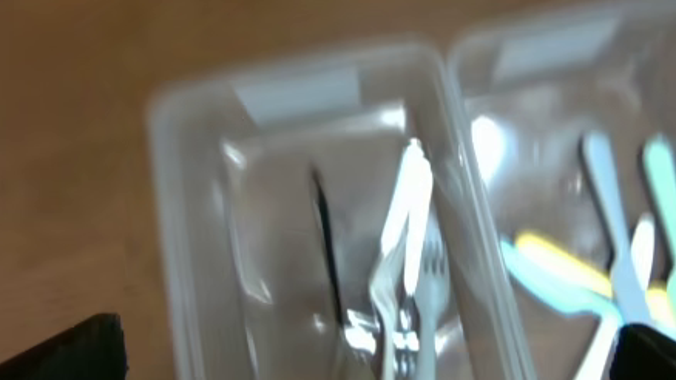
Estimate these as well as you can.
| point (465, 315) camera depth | 14.8 inches. |
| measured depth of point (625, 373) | 3.5 inches. |
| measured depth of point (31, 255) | 16.3 inches. |
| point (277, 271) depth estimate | 15.5 inches. |
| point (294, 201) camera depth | 15.8 inches. |
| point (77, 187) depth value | 16.5 inches. |
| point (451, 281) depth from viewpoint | 14.9 inches. |
